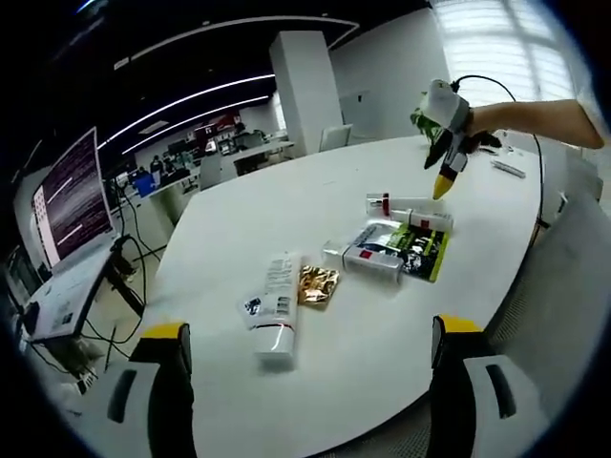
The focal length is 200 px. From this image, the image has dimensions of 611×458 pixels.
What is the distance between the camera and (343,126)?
1358mm

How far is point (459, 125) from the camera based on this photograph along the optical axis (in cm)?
21.8

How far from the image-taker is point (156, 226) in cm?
201.2

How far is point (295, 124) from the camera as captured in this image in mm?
2737

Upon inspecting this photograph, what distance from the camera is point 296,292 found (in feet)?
0.798

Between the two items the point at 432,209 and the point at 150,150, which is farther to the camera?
the point at 150,150

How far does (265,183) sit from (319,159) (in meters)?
0.370

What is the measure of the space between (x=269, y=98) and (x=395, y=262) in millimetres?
6218

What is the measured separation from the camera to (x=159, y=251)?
2172 mm

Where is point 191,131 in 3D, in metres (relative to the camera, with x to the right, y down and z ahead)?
(-3.444, -2.827, 4.626)

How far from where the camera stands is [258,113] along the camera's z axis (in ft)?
16.462

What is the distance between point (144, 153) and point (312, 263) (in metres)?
6.667

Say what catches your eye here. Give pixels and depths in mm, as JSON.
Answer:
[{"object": "round white table", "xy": [286, 211], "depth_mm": 511}, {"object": "gold sachet", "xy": [317, 283], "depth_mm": 267}, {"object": "slim white tube", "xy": [420, 218], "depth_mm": 316}, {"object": "large white tube", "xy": [272, 307], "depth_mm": 214}, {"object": "small white-and-red bottle", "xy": [374, 260], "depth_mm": 248}, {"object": "green-and-black sachet pack", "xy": [412, 243], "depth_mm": 294}]

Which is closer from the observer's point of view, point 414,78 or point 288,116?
point 414,78

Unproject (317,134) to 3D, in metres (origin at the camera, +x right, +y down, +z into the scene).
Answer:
(0.113, -1.416, 2.797)

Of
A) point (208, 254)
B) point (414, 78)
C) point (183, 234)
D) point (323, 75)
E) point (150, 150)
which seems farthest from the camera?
point (150, 150)

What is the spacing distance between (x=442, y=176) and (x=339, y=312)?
281 mm

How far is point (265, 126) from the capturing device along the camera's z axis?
17.266 ft
